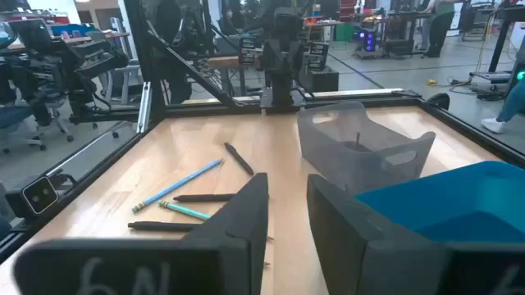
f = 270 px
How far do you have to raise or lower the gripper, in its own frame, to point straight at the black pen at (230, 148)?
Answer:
down 14.0 centimetres
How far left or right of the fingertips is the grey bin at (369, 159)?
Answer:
right 12.6 centimetres
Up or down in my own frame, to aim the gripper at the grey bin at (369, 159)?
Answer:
down
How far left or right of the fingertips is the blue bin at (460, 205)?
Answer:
right 23.3 centimetres
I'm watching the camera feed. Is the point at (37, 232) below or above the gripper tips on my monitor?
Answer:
below
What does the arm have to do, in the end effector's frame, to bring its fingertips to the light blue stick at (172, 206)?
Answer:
left 13.7 centimetres / down 15.9 centimetres / forward 23.1 centimetres
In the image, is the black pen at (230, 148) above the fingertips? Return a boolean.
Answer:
true
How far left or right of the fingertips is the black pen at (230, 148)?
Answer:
left 7.2 centimetres
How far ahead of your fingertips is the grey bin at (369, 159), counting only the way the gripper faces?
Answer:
~21.3 centimetres
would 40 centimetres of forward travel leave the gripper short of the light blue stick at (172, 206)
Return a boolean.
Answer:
false
